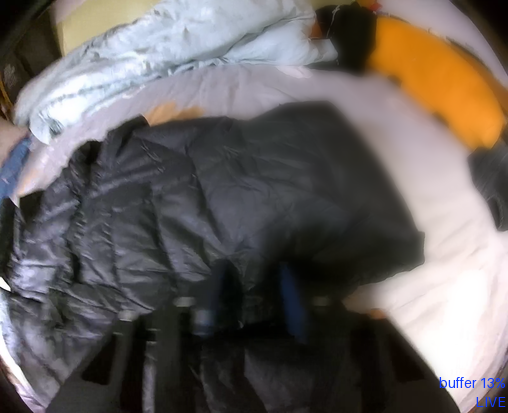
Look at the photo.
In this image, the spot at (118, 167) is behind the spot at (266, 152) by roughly 4.1 centimeters.
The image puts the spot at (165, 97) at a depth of 33.3 centimeters.
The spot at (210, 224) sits 14.8 centimeters from the camera.
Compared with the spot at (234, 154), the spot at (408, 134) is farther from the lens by 5.9 centimeters.
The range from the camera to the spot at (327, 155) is 14.1 centimeters.
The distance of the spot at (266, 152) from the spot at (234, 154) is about 2.8 centimeters.
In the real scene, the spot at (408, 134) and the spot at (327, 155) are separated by 23.0 centimeters, point to point.
